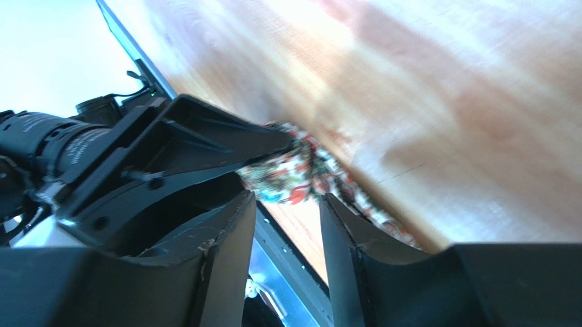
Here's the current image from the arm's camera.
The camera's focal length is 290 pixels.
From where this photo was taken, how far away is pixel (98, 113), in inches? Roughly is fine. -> 17
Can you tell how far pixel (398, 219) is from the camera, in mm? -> 148
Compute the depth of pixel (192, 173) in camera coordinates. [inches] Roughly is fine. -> 6
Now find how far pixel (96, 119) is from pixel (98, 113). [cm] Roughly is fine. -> 1
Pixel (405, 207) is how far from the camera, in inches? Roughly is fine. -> 5
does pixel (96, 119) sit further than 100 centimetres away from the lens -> nope
